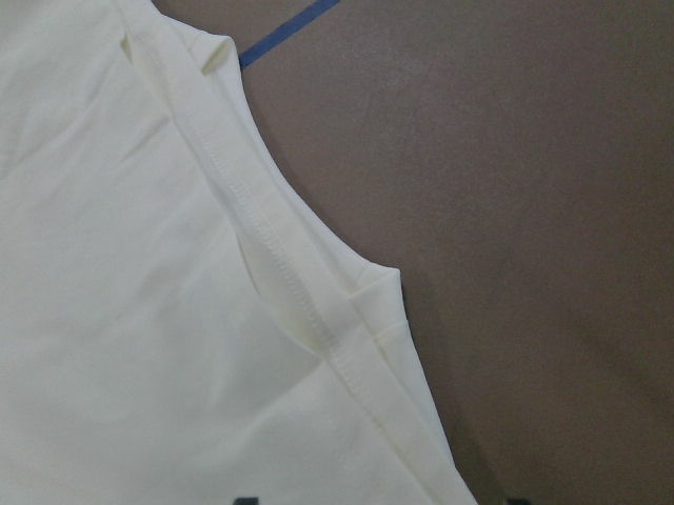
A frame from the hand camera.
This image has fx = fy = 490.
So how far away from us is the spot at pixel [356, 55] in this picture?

25 centimetres

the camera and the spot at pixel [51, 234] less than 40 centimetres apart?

yes

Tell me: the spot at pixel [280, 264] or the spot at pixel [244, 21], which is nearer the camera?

the spot at pixel [280, 264]

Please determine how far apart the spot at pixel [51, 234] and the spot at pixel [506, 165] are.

24 centimetres

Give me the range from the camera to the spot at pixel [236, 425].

21 centimetres

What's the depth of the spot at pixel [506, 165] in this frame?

22 centimetres

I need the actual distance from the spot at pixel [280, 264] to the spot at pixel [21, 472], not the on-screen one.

16 centimetres

